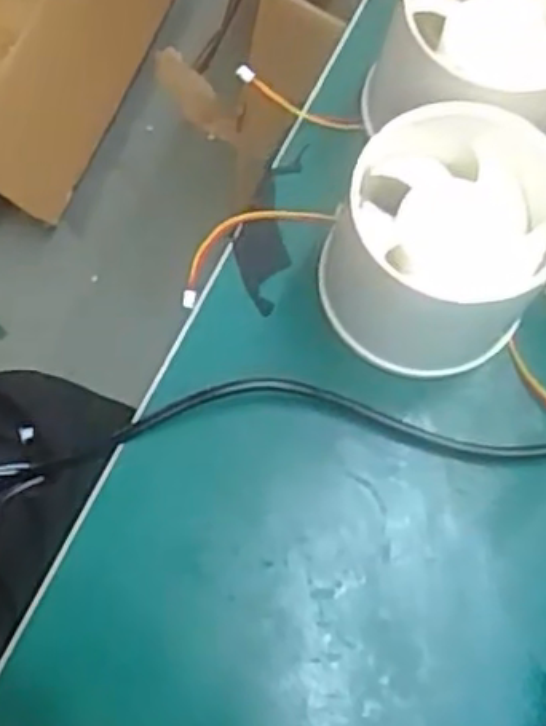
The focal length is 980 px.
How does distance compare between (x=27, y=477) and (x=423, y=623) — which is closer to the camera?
(x=423, y=623)

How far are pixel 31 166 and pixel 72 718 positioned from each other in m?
0.862

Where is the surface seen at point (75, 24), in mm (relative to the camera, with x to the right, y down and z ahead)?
(-223, -384, 1069)

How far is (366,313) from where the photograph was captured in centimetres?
27.1

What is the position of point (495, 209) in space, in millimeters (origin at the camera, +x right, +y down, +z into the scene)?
(53, -38, 246)

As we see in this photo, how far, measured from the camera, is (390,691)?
0.247 meters

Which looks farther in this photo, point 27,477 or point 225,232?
point 27,477

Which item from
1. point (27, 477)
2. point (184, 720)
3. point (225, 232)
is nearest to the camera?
point (184, 720)

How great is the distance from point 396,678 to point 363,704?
0.40 inches

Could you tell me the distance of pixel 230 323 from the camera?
27.6cm

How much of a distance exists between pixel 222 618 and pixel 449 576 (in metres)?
0.058

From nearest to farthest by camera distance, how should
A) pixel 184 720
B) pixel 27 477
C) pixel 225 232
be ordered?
pixel 184 720
pixel 225 232
pixel 27 477

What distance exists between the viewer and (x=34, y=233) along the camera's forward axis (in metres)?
1.029

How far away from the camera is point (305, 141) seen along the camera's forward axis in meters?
0.289

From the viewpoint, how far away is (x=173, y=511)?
0.837ft

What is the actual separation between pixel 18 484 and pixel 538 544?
9.46 inches

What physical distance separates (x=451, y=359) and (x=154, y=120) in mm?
890

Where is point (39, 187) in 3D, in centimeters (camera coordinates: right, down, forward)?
(-25.0, -18.8, 101.5)

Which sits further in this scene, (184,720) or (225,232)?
(225,232)

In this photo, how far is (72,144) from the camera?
3.379 ft

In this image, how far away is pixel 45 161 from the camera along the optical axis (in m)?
1.022

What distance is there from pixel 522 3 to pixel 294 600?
166 mm

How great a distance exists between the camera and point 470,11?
26.6 centimetres
